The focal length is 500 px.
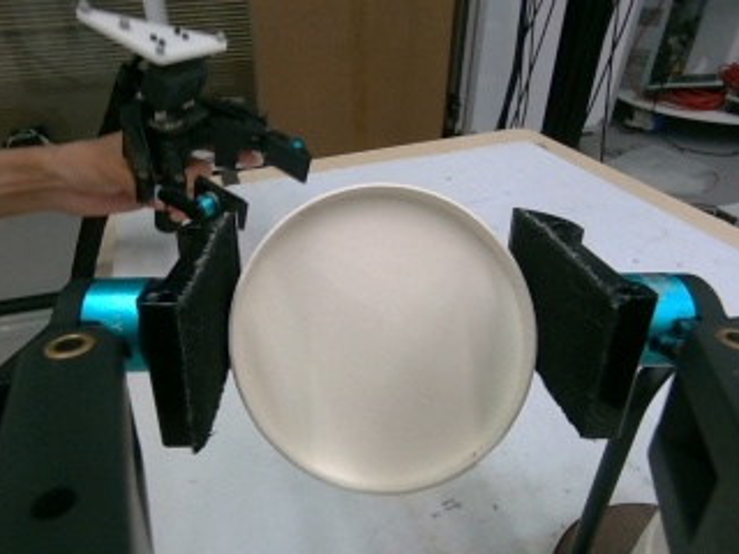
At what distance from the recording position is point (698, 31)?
9.196 ft

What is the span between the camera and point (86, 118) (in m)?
2.162

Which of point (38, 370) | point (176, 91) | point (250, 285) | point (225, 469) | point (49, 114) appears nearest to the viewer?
point (38, 370)

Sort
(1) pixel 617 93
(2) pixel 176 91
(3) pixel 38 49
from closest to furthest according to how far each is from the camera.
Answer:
(2) pixel 176 91 → (3) pixel 38 49 → (1) pixel 617 93

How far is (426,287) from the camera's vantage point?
3.74 inches

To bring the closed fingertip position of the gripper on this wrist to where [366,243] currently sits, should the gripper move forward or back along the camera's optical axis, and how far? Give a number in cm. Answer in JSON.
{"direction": "back", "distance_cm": 1.8}

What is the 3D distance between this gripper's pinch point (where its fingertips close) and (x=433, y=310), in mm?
21

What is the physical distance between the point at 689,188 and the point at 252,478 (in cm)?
239.5

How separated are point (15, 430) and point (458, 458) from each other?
71 millimetres

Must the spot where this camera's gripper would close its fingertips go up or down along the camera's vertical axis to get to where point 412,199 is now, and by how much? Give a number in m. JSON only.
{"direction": "up", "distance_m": 0.023}

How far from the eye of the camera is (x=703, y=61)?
2.820 metres

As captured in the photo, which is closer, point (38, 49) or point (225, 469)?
point (225, 469)

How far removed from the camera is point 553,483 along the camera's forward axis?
0.254 meters

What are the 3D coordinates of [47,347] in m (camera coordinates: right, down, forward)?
(-0.046, 0.010, 0.069)

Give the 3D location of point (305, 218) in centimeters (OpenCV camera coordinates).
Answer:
(-1.2, -1.1, 9.3)

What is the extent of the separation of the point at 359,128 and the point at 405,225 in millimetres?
1899

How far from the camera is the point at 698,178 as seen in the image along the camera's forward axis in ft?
7.299

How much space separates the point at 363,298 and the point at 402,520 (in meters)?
0.181

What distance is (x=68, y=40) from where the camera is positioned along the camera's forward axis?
192.9cm

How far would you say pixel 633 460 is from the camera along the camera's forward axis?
265 millimetres

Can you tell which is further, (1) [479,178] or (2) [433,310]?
(1) [479,178]

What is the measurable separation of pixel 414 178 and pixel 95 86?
2079 mm

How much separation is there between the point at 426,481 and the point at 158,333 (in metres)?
0.054

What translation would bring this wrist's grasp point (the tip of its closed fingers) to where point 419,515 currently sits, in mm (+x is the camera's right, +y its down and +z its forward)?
(22, 105, 126)

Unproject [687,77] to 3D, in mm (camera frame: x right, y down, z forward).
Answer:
(1632, -1032, 2694)

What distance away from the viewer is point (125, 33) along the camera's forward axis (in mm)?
304

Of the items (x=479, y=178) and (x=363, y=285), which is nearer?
(x=363, y=285)
